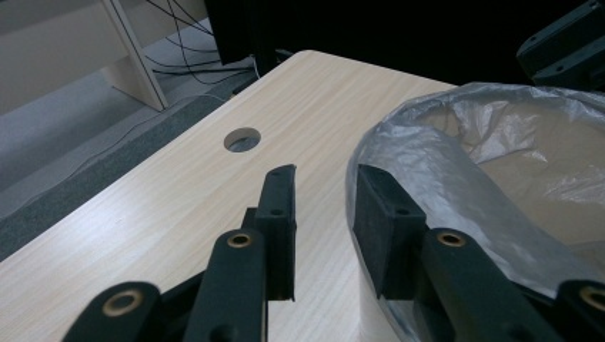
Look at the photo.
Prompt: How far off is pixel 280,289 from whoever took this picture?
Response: Looks like 7.9 centimeters.

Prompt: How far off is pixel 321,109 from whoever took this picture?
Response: Looks like 44.0 centimeters.

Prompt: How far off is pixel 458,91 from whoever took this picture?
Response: Looks like 16.4 centimeters.

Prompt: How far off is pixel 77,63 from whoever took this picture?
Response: Looks like 127.8 centimeters.

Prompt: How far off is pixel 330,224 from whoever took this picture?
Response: Looks like 30.8 centimeters.

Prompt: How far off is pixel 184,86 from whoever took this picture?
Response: Looks like 178.7 centimeters.

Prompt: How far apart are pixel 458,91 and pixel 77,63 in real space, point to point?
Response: Close to 156.4 centimeters.

